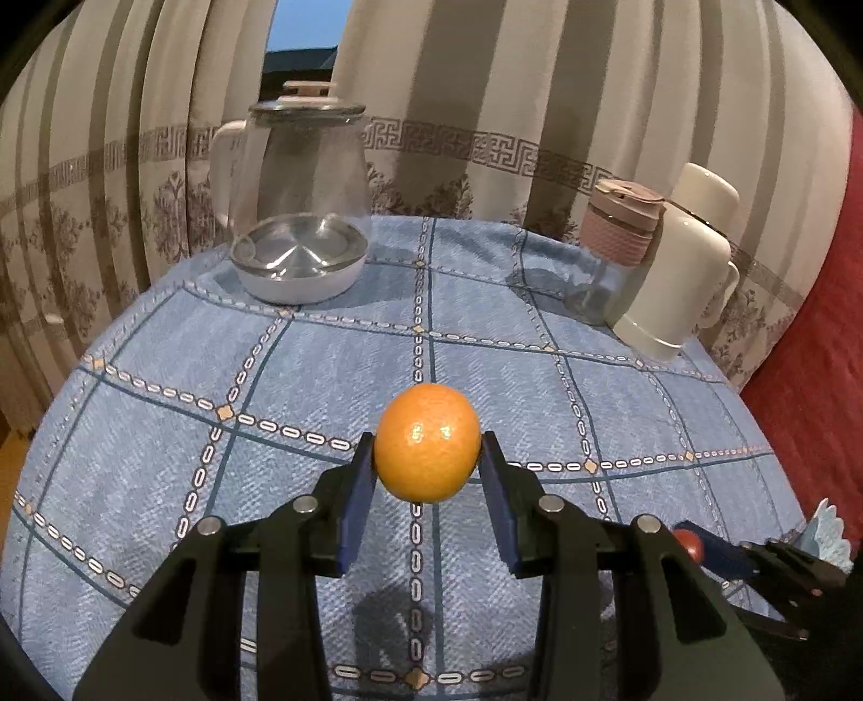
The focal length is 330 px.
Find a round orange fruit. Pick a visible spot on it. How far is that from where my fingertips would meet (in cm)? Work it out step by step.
Where the fingertips would meet: at (427, 442), depth ≈ 13.1 cm
Round orange fruit: at (426, 439), depth ≈ 10.2 cm
Forward = object depth - fingertip depth = 10.2 - 13.1 = -2.9 cm
Right of the fingertips ≈ 0.0 cm
Down from the fingertips ≈ -0.9 cm
Straight-line distance = √(forward² + right² + down²) = √((-2.9)² + 0.0² + (-0.9)²) = 3.0 cm
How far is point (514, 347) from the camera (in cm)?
30.0
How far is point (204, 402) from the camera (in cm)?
18.2
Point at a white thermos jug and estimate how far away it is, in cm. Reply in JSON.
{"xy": [687, 268], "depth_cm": 28.0}
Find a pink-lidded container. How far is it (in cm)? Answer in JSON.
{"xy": [621, 217], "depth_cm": 28.2}
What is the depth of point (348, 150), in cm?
25.0
